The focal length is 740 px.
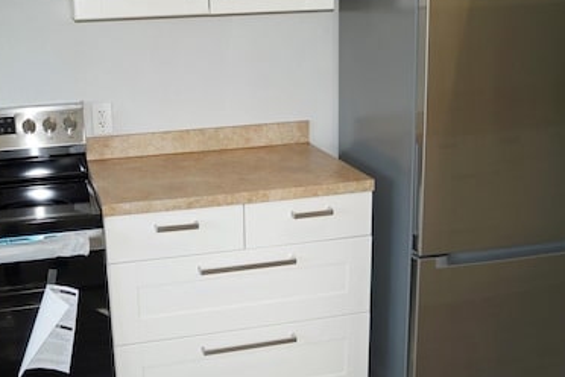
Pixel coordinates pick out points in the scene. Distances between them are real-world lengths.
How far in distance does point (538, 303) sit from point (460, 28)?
0.99 metres

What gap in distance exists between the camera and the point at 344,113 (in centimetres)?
289

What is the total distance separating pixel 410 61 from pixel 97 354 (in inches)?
51.6

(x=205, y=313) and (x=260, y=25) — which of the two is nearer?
(x=205, y=313)

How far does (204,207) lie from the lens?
2.29 metres

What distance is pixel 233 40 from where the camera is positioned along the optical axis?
2.79 m

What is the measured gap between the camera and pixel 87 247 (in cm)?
213

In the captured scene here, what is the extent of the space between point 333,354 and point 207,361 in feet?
1.48

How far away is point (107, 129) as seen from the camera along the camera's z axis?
2.69 m

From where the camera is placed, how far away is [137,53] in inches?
105

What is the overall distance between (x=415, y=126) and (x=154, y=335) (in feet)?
3.45

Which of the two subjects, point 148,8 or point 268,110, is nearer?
point 148,8

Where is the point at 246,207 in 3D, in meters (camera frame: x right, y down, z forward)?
(-0.11, 0.06, 2.33)

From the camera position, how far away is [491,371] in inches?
102

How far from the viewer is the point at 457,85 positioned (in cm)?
228

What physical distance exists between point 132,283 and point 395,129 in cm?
98

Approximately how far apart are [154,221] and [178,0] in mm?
729

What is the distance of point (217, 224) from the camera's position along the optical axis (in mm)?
2317

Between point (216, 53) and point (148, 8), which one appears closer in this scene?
point (148, 8)

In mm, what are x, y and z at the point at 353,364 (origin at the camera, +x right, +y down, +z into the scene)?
(246, 616, 2632)

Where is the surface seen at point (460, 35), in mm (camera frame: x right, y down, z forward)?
(527, -454, 2241)
